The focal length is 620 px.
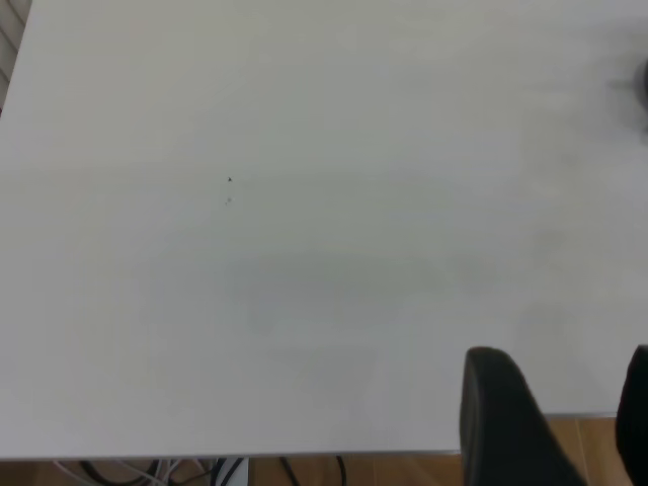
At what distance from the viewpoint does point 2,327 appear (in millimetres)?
494

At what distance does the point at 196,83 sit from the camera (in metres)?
0.592

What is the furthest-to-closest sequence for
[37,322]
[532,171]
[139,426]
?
[532,171] → [37,322] → [139,426]

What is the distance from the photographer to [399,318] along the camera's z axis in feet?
1.602

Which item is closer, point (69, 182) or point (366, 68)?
point (69, 182)

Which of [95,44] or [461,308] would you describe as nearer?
[461,308]

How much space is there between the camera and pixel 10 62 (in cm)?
73.0

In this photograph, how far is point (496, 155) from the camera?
0.550 meters

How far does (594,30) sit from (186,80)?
0.396 meters

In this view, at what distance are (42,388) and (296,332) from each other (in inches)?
7.68

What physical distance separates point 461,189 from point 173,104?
276mm

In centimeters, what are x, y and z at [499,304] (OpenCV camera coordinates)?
(13.3, 4.3, 49.1)

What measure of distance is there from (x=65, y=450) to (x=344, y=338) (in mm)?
219

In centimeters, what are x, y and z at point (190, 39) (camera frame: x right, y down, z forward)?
(-13.8, -20.7, 61.5)

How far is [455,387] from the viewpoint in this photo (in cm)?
46.4

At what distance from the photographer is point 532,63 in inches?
23.30

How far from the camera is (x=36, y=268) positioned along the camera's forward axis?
51.4cm

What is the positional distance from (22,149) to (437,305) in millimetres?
393

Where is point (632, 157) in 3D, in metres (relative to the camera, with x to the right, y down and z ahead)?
(0.262, -0.081, 0.545)

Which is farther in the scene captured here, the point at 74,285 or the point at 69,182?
the point at 69,182

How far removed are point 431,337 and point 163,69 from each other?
36.0 centimetres

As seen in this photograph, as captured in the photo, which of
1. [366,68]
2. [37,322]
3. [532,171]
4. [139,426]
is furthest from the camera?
[366,68]

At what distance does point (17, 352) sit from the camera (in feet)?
1.590
